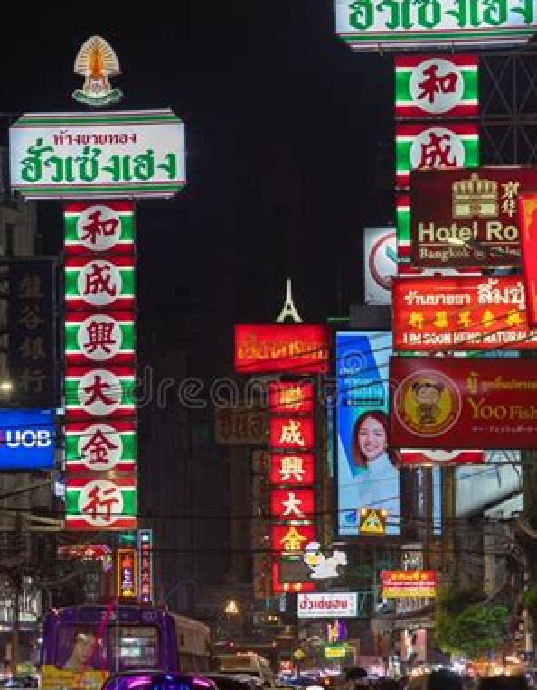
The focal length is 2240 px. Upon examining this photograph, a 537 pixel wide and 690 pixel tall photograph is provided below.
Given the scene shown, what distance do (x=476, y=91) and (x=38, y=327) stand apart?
24045 mm

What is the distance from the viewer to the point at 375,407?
6939 centimetres

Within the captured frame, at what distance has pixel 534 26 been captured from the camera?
4531cm

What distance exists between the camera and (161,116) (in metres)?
57.6

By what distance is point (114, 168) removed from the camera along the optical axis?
181 ft

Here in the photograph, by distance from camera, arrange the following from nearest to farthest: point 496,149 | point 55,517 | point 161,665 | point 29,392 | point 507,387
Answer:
point 507,387 → point 161,665 → point 496,149 → point 29,392 → point 55,517

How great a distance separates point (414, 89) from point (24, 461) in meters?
21.8

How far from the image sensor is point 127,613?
42.3 metres

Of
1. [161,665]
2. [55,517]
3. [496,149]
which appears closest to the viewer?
[161,665]

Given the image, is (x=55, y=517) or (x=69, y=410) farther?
(x=55, y=517)

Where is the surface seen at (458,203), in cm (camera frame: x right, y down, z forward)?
(302, -226, 3564)

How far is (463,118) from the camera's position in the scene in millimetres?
43478

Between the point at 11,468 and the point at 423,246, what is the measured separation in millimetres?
28593

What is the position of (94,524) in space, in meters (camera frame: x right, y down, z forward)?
(-3.96, 4.10, 51.10)

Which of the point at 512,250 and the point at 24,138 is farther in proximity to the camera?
the point at 24,138

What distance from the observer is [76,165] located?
182ft

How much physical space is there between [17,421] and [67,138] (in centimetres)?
943

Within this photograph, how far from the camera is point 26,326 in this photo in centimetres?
6488

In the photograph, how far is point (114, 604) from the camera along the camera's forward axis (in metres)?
43.2

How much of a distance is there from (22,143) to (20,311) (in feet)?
34.0

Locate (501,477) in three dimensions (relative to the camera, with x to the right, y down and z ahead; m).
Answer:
(7.28, 4.15, 69.83)

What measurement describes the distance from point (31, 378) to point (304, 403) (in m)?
15.8

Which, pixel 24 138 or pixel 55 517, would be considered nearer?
pixel 24 138
